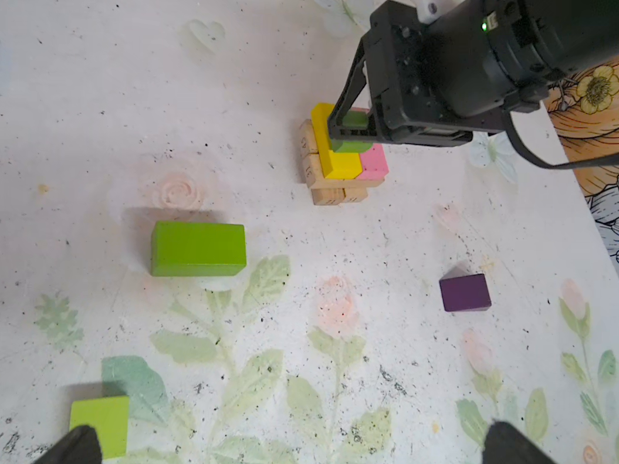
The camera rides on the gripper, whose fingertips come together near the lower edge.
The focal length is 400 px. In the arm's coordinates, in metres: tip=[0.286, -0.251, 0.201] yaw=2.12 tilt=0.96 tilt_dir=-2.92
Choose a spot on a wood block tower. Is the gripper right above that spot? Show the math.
Wood block tower: pixel (340, 162)
Where the gripper would land: (164, 429)
Offset right in the picture ≈ 0.109 m
Offset up in the picture ≈ 0.183 m
Picture right, in the arm's axes = (cos(yaw), sin(yaw)) = (cos(2.12), sin(2.12)) = (-0.522, 0.853)
Picture up, in the arm's axes = (-sin(yaw), cos(yaw)) = (-0.853, -0.522)
Move = offset right · picture right + offset up · picture up = 0.109 · (-0.522, 0.853) + 0.183 · (-0.853, -0.522) = (-0.213, -0.003) m
Goal = tip + move = (0.286, -0.251) + (-0.213, -0.003) = (0.073, -0.254) m
Distance to move = √((-0.213)² + (-0.003)²) = 0.213 m
Lined up (within 0.02 m)? 0.213 ≥ 0.02, so no
